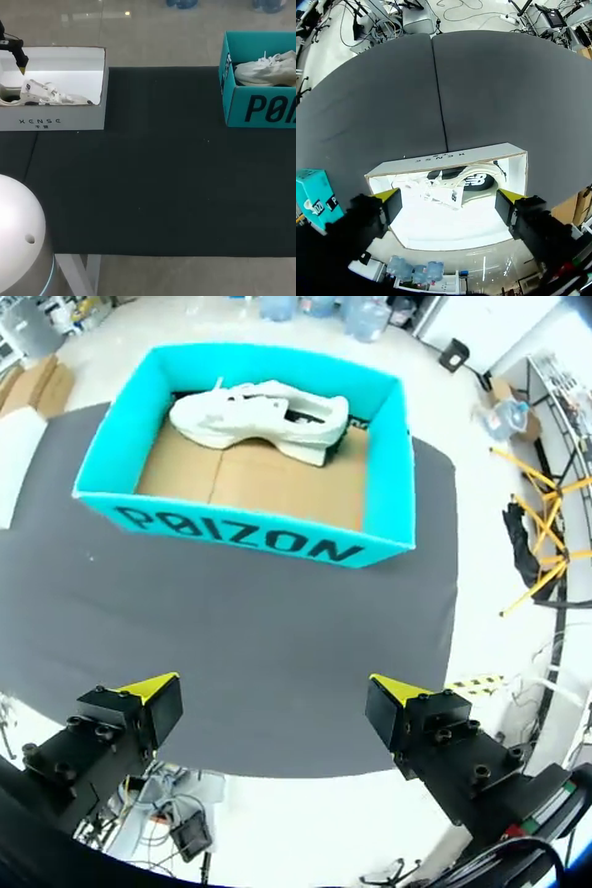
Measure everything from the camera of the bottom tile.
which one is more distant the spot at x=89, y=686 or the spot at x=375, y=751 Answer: the spot at x=375, y=751
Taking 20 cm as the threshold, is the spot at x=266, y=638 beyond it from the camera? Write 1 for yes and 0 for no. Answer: 1
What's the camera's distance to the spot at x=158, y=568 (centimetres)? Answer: 37.3 cm
